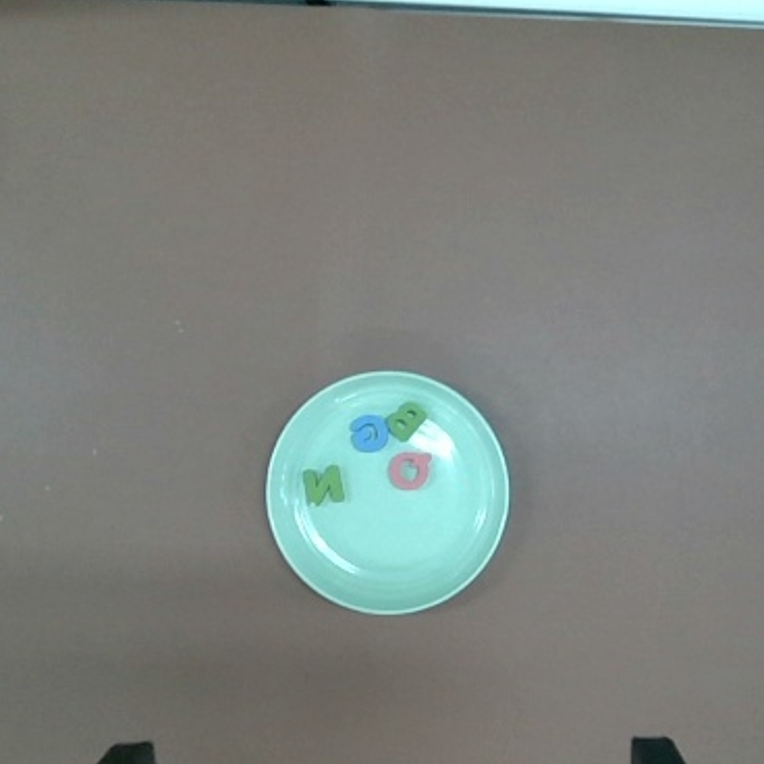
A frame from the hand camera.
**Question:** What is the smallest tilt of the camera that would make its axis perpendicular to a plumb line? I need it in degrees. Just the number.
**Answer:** 81

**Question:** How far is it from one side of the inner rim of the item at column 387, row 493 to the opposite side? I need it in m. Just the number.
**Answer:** 0.184

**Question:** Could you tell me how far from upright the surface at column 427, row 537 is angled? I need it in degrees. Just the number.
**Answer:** 88

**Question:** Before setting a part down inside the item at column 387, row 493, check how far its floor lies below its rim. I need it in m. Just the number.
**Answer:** 0.017

